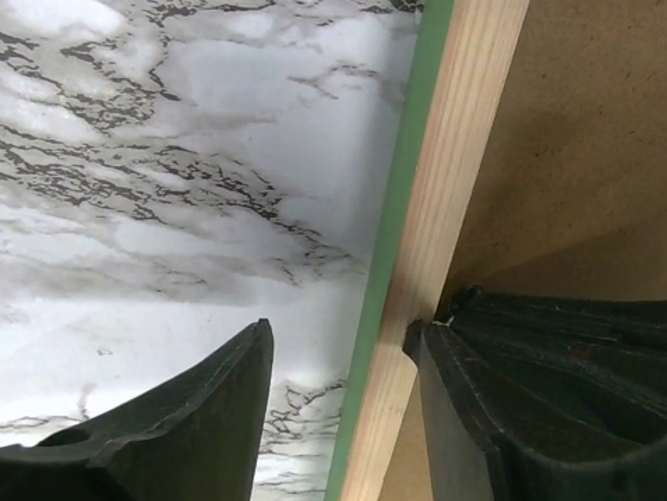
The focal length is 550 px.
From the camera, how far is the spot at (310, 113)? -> about 5.1 inches
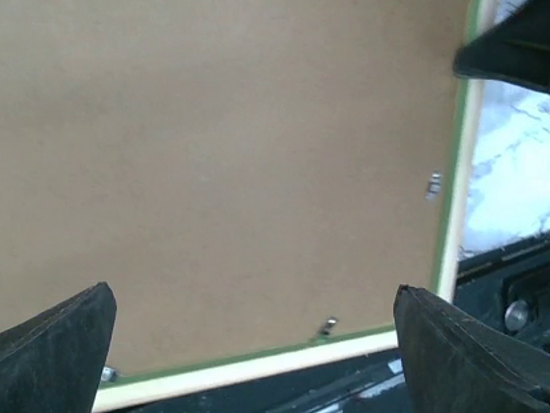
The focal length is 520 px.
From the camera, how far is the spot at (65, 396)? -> about 4.4 inches
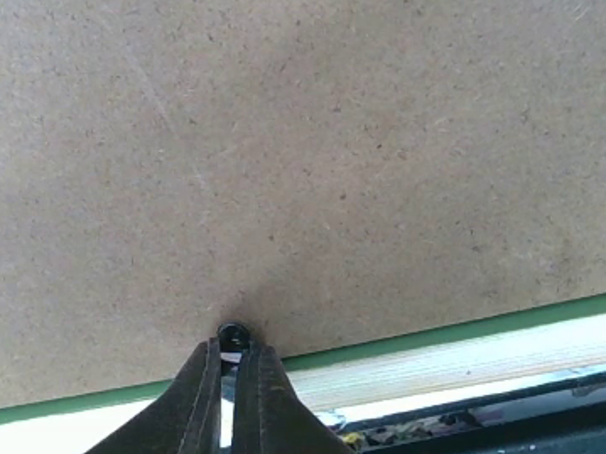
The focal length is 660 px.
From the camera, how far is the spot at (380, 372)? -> about 6.9 inches
